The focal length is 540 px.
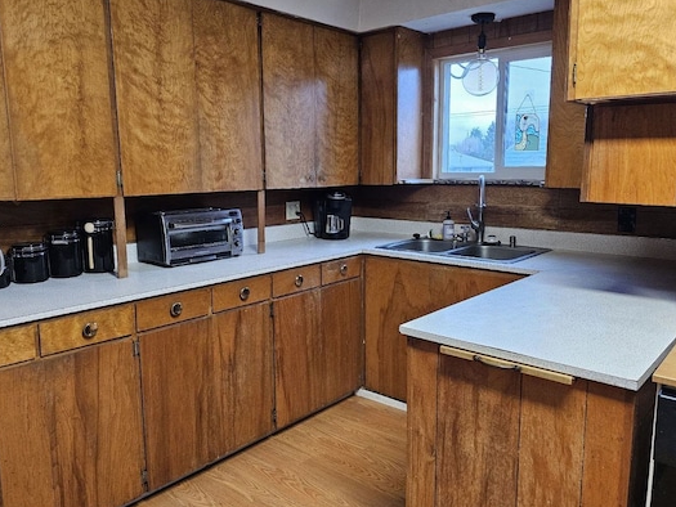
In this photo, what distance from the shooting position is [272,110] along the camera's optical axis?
114 inches

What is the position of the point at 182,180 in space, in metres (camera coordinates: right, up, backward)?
(-0.71, 0.33, -2.53)

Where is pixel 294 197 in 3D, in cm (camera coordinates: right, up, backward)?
(-28, 36, -350)

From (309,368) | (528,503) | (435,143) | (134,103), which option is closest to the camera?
(528,503)

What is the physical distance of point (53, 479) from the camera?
194 centimetres

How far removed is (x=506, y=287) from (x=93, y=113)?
1.76 metres

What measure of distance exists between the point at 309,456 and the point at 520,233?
5.47 feet

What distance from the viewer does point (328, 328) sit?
294 centimetres

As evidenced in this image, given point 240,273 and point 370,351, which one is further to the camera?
point 370,351

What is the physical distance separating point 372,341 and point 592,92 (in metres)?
1.93

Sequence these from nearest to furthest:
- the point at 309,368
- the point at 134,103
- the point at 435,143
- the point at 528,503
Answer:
the point at 528,503
the point at 134,103
the point at 309,368
the point at 435,143

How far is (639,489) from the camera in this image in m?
1.38

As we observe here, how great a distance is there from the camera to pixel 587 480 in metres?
1.34

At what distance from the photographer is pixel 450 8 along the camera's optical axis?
292 cm

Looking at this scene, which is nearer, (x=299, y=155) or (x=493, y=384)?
(x=493, y=384)

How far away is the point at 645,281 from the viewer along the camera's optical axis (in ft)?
7.10

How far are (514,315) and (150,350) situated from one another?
139 cm

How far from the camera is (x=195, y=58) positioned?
2.51m

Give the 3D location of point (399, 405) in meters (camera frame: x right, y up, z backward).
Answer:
(0.35, -0.86, -3.06)

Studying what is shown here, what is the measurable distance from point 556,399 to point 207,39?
2145 millimetres

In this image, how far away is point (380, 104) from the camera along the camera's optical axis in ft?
10.9

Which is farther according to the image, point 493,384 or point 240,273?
point 240,273

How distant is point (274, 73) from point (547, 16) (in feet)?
4.92
